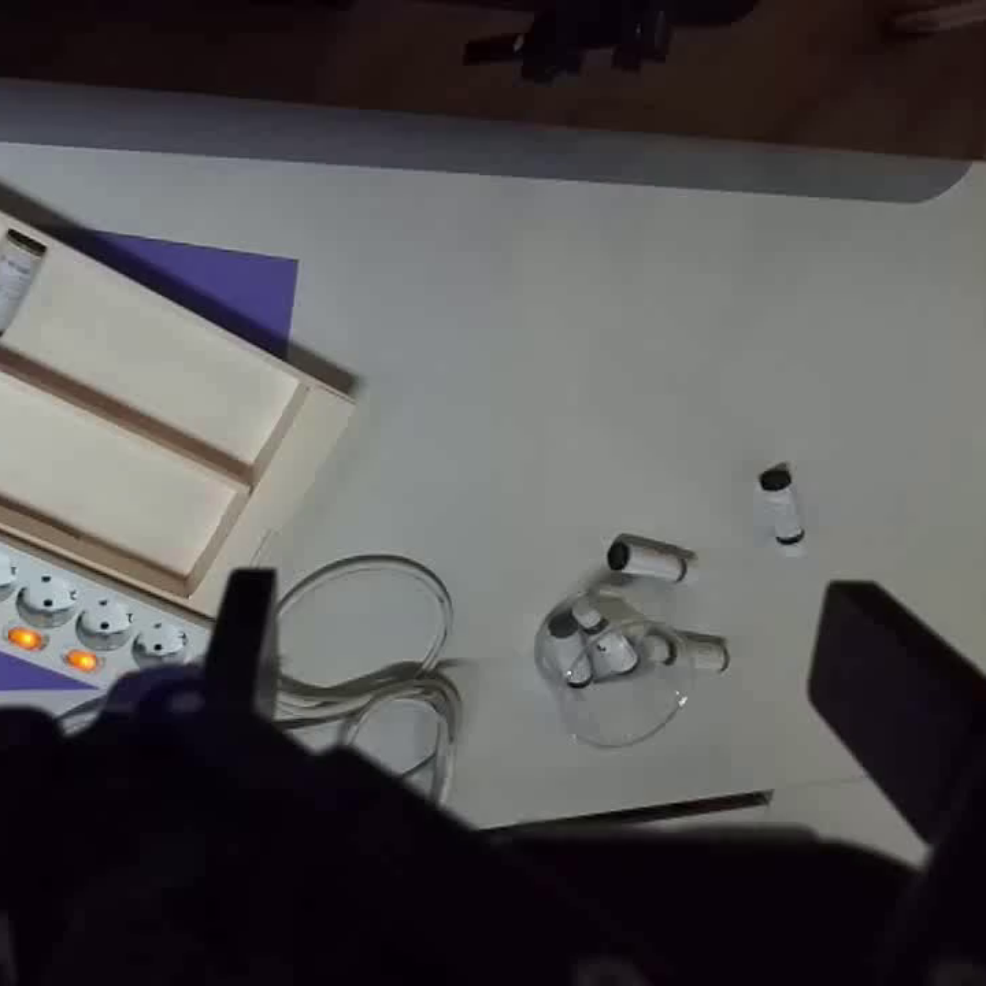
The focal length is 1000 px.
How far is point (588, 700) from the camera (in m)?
0.857
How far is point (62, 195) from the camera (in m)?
0.606
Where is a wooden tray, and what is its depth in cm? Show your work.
Location: (130, 440)
Endpoints: (28, 541), (149, 291)
Span in the image = √((149 - 28)² + (541 - 291)²) = 278 px
Actual span ≈ 18.3 cm
Distance from the camera = focal length × actual span / span in the image = 1000 × 18.3 / 278 = 65.8 cm
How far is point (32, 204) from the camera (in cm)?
60.3
